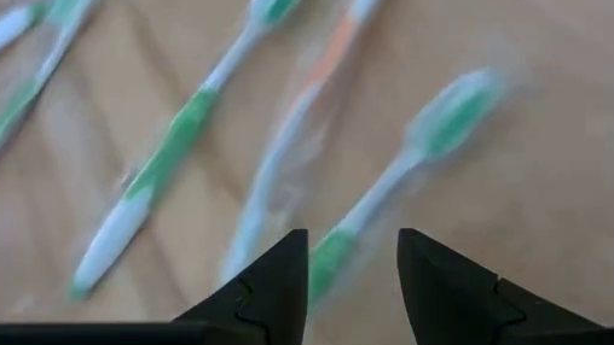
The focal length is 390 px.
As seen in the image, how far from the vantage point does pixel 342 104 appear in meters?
0.147

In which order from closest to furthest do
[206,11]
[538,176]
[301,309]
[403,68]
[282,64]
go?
1. [301,309]
2. [538,176]
3. [403,68]
4. [282,64]
5. [206,11]

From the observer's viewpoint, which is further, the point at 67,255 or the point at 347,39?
the point at 67,255

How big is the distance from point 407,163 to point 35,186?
0.217 metres

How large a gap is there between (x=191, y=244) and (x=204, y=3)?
0.117m

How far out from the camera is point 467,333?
0.067 meters

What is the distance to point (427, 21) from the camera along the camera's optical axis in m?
0.138

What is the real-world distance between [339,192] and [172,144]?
0.266 ft

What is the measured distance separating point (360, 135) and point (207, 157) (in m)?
0.071

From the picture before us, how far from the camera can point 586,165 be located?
108 mm

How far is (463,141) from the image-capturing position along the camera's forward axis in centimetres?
12.4

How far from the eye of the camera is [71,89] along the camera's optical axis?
231mm

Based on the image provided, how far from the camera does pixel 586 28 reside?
11.5 cm

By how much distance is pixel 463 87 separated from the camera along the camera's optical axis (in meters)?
0.128

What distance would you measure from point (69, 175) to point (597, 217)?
0.239 meters

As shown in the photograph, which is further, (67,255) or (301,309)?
(67,255)

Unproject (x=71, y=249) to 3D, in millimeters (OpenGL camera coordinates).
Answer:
(-122, -40, -203)

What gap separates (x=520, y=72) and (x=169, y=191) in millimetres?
147

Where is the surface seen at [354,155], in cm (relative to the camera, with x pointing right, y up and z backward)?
(1.7, 0.6, -14.1)

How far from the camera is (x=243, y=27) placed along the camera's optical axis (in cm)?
17.8

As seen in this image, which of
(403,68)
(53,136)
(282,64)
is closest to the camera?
(403,68)

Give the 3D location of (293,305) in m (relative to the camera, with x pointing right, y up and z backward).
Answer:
(-0.003, -0.026, -0.076)

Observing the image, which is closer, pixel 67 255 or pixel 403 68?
pixel 403 68
